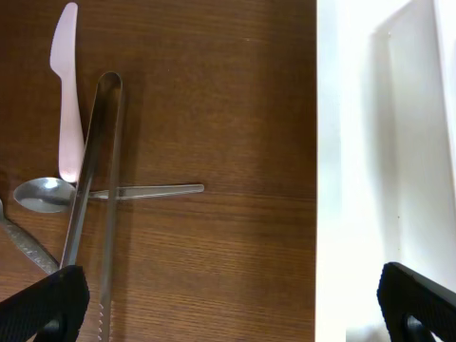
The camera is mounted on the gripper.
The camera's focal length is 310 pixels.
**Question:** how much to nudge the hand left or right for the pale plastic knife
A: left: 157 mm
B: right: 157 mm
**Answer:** A: left: 157 mm

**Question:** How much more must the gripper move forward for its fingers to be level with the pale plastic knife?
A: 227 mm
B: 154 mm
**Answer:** A: 227 mm

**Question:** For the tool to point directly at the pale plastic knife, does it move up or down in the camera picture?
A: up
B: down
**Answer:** A: up

